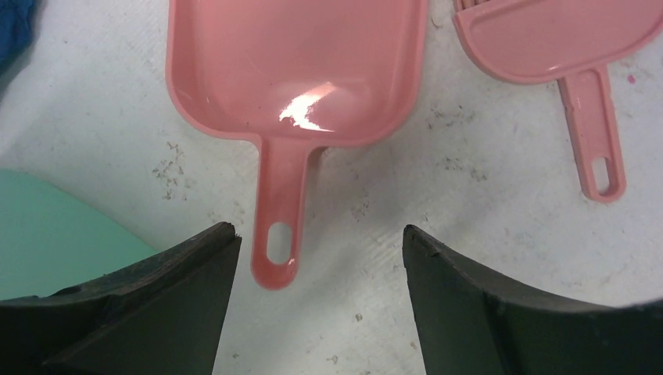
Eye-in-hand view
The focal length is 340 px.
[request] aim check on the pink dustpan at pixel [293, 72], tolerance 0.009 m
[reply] No
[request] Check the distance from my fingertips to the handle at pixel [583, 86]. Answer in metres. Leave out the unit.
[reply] 0.178
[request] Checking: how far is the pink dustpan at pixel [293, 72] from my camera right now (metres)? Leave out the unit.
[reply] 0.206
